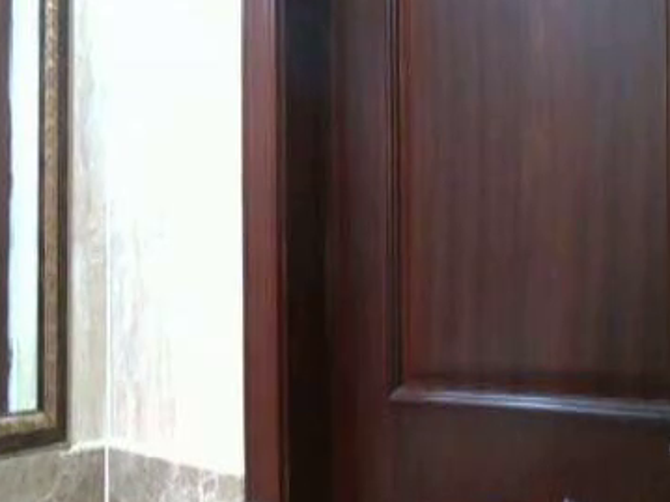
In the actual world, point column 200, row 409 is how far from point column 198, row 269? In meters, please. 0.178 meters
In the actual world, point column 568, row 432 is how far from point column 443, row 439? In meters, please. 0.183 meters
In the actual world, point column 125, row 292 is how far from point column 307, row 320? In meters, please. 0.408 meters
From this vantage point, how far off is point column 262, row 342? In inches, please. 36.3 inches
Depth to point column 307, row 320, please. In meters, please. 0.954 meters
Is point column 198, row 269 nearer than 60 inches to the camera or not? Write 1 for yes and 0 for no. 1
